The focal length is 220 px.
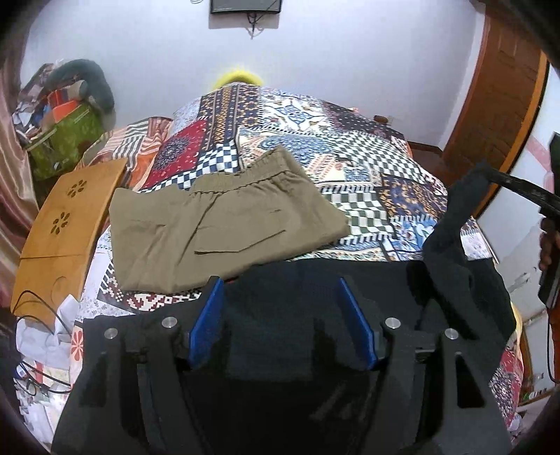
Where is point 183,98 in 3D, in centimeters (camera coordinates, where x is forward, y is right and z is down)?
(110.6, -63.0, -83.0)

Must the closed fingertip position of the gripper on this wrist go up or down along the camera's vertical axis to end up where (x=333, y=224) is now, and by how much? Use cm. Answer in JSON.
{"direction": "up", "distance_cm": 3.8}

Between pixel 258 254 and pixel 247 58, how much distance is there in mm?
1317

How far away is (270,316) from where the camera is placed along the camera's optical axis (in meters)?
0.180

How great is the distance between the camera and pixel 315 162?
0.346 m

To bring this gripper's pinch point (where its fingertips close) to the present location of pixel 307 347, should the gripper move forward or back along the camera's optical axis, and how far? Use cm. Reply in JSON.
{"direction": "forward", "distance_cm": 3.0}

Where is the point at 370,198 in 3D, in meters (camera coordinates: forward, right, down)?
(0.341, 0.151, -0.047)

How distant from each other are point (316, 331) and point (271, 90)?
2.206ft

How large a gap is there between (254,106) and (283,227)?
0.417m

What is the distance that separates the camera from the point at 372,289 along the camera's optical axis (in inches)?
7.72

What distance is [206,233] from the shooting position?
0.879 feet

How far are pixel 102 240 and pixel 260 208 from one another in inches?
9.93

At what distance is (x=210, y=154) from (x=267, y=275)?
306 mm

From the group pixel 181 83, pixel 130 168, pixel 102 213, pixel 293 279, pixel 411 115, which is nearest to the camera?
pixel 293 279

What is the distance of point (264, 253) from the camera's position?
0.239m

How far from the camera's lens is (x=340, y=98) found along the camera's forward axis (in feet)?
4.364

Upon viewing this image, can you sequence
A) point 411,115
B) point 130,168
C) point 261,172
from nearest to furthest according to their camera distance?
point 261,172
point 130,168
point 411,115

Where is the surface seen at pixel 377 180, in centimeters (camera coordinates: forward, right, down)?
(34.3, 16.7, -8.0)

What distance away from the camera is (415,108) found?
4.711ft

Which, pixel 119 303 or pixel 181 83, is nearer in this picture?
pixel 119 303

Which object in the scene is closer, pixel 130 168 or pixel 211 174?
pixel 211 174

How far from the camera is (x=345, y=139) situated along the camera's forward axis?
0.474 m

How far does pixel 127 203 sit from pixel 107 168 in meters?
0.372

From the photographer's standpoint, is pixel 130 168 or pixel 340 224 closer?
pixel 340 224

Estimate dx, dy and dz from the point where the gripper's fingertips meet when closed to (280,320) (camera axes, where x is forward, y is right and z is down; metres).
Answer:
(0.047, 0.000, 0.048)

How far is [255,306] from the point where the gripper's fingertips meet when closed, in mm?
73

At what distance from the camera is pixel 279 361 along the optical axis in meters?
0.152
